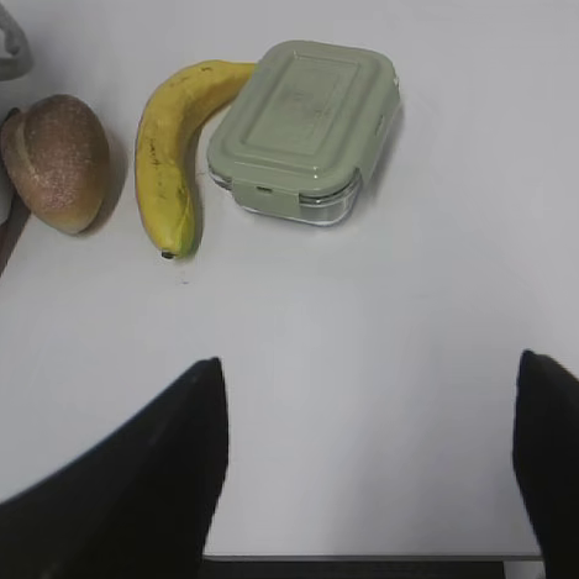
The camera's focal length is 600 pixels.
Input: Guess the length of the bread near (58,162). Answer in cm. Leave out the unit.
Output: 9
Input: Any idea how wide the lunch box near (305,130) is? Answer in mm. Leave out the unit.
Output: 110
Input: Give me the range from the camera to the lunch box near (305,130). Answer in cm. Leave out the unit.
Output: 39
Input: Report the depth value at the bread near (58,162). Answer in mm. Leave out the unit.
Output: 399
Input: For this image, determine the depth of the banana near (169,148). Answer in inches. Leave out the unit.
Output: 17
